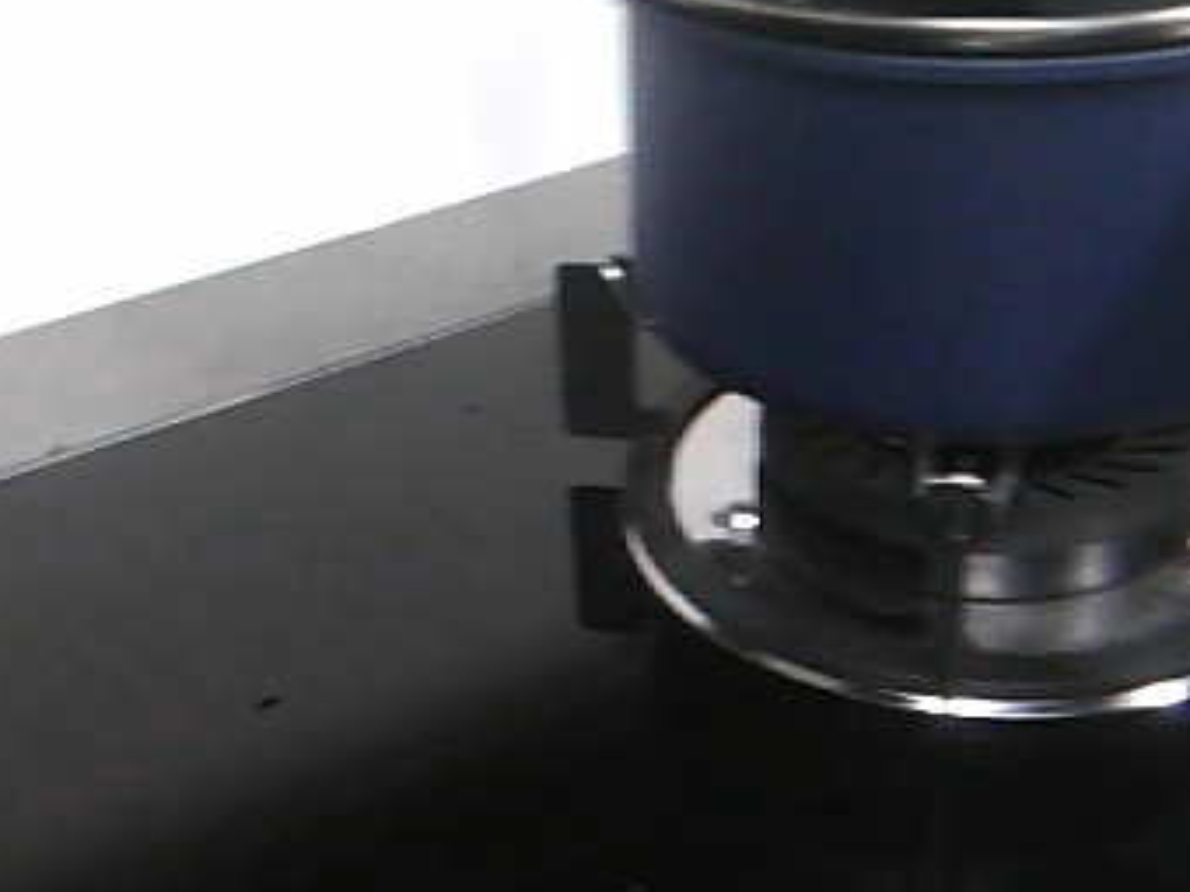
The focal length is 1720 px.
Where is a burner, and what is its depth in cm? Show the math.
Position in the image: (1114, 575)
Endpoints: (988, 719), (993, 453)
Apparent size = sqrt((993 - 988)**2 + (719 - 453)**2) = 266 px
Actual size ~ 5.7 cm
Depth = focal length * actual size / apparent size = 1720 * 5.7 / 266 = 36.9 cm
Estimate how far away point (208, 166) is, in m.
0.579
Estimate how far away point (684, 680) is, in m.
0.393
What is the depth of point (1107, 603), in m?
0.387
